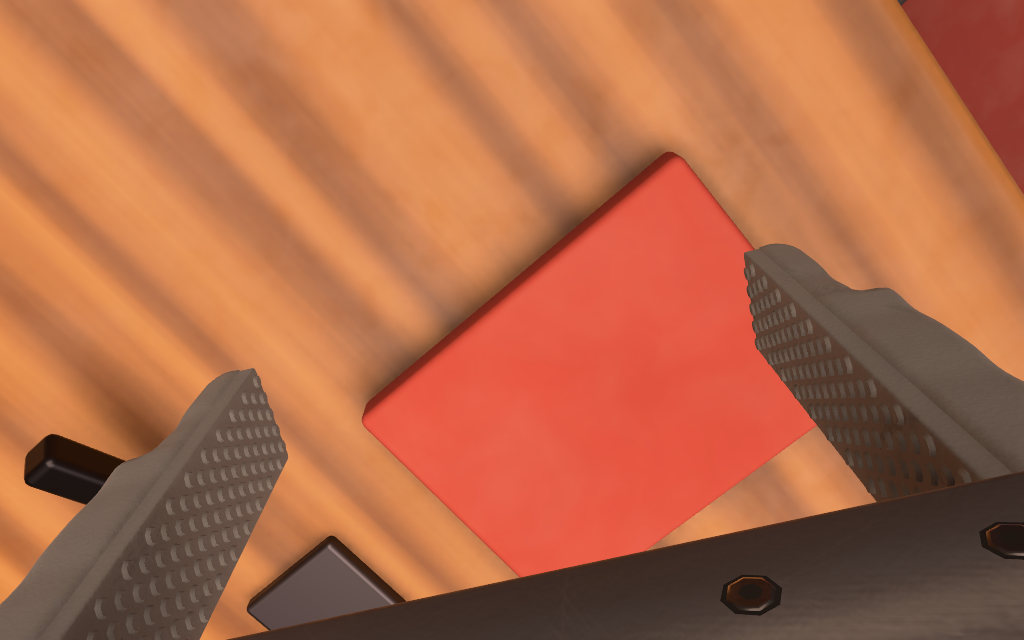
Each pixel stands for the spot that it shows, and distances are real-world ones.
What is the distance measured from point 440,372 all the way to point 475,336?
0.89 inches

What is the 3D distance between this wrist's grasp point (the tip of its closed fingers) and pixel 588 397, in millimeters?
182

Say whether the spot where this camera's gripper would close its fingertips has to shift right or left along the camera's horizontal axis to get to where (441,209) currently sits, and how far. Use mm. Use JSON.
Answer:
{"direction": "left", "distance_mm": 29}

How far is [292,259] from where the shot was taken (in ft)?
1.18

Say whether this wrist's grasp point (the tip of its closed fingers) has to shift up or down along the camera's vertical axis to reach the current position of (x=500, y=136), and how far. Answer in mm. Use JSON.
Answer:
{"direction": "up", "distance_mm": 86}

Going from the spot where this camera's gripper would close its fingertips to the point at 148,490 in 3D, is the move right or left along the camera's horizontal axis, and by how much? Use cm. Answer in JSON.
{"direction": "left", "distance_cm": 6.0}

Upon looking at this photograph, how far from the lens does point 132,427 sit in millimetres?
383

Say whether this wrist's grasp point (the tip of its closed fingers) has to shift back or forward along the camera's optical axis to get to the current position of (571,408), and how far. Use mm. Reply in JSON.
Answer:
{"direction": "forward", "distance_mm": 178}

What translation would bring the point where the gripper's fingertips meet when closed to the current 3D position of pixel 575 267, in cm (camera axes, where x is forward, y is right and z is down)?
(15.8, 2.8, -3.1)

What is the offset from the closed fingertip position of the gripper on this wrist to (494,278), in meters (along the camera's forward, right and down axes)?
(0.181, -0.007, -0.027)

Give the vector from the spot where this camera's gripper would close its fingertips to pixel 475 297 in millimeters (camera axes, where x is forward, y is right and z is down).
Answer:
(183, -15, -19)

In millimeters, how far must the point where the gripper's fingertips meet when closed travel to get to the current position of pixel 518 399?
178

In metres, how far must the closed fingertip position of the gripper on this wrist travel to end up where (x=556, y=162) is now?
0.18

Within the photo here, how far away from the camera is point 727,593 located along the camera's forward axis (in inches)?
2.60

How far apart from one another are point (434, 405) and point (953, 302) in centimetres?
24.2

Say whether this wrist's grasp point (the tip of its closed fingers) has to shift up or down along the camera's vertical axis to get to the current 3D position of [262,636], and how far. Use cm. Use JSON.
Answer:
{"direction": "down", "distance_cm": 2.1}

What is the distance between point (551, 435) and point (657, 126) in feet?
0.47

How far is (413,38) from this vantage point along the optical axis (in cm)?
33.3

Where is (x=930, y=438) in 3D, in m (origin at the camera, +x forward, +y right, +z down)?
(0.100, 0.051, 0.014)

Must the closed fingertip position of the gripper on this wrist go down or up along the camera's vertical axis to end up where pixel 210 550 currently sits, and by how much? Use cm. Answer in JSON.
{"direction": "down", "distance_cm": 3.2}
